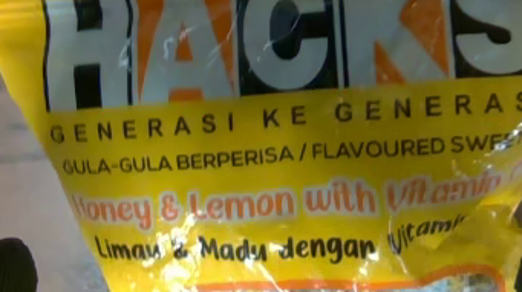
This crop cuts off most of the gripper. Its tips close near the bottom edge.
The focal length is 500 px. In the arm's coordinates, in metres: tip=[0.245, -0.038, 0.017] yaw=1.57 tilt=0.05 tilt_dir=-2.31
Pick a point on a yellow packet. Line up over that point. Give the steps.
Yellow packet: at (294, 2)
Where the gripper would land: (272, 279)
Error right in the image ~ 0.003 m
Error up in the image ~ 0.051 m
Image right, in the arm's axes = (cos(yaw), sin(yaw)) = (cos(1.57), sin(1.57)) = (0.001, 1.000)
Image up, in the arm's axes = (-sin(yaw), cos(yaw)) = (-1.000, 0.001)
Move = error right * image right + error up * image up = 0.003 * (0.001, 1.000) + 0.051 * (-1.000, 0.001) = (-0.051, 0.003) m
Target = tip + move = (0.245, -0.038) + (-0.051, 0.003) = (0.194, -0.035) m
Length of the move = sqrt((-0.051)**2 + 0.003**2) = 0.051 m
Already lined up (within 0.02 m)? 0.051 >= 0.02, so no
